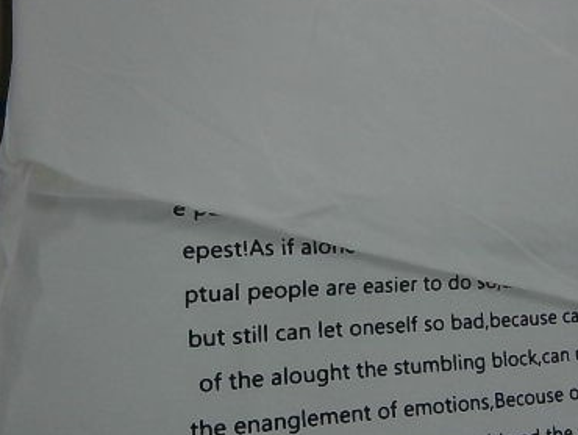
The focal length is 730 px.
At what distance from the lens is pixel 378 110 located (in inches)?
16.57

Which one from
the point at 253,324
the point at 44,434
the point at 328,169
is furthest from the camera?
the point at 328,169

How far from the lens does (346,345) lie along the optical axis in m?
0.392

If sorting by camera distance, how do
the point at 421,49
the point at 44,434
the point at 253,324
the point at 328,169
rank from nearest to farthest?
the point at 44,434, the point at 253,324, the point at 328,169, the point at 421,49

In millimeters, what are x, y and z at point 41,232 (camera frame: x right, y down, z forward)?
(-121, 7, 361)

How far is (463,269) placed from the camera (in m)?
0.416

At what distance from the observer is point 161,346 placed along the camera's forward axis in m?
0.367

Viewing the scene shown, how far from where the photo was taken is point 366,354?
0.394m

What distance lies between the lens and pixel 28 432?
0.342 metres

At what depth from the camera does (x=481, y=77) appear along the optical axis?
444 mm

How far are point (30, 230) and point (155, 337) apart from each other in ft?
0.263

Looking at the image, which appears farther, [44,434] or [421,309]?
[421,309]

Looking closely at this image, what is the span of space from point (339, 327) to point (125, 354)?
0.113 meters

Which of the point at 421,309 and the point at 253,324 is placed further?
the point at 421,309

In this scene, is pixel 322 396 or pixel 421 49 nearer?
pixel 322 396

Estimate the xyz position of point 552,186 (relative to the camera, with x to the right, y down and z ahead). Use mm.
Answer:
(162, -19, 444)

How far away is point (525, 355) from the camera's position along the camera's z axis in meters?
0.419

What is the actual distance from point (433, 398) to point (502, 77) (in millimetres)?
200

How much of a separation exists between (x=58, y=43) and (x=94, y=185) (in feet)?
0.252

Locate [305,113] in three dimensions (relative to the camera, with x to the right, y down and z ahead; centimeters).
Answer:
(0.9, -5.8, 40.9)

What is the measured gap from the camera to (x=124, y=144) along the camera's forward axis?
380 mm

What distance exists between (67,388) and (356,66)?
0.770ft

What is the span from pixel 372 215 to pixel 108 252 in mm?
144
